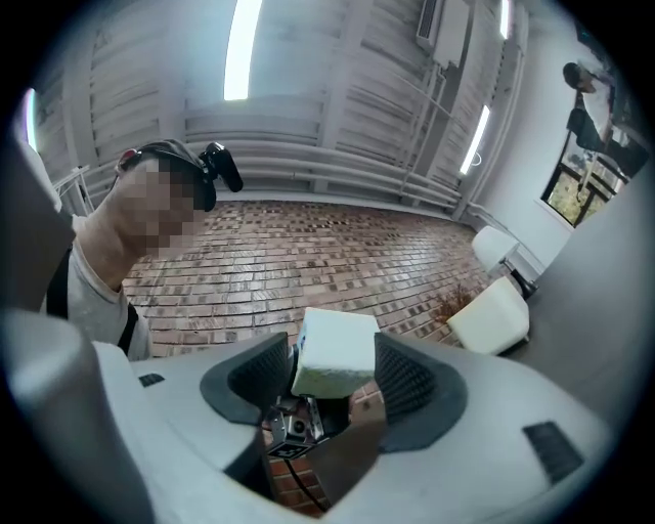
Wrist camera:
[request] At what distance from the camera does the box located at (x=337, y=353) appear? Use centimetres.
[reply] 12.3 centimetres or so.
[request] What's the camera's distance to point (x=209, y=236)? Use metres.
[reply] That's 0.838 metres.
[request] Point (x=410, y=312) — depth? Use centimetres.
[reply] 73.6 centimetres from the camera.
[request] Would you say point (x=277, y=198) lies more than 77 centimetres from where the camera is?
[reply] yes
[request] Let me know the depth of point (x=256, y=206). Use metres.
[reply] 1.229 metres.
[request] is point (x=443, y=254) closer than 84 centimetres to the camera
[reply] no
